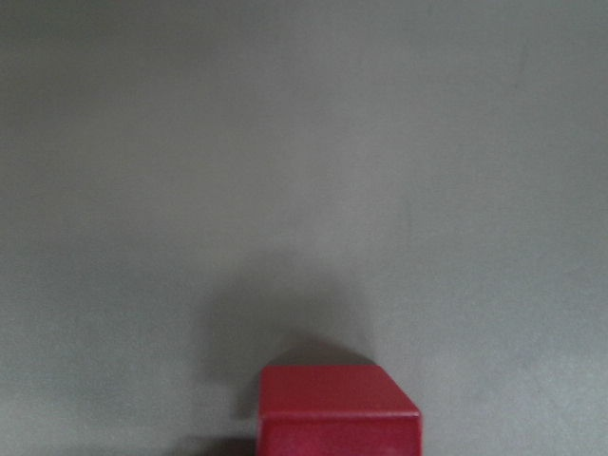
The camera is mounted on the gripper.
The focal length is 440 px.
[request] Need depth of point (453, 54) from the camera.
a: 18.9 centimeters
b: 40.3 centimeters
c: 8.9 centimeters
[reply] a
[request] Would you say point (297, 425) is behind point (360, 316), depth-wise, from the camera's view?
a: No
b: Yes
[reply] a
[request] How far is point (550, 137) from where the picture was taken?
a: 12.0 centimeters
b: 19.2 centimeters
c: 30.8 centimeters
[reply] b
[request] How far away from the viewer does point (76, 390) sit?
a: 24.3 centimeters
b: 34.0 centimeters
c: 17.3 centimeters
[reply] c
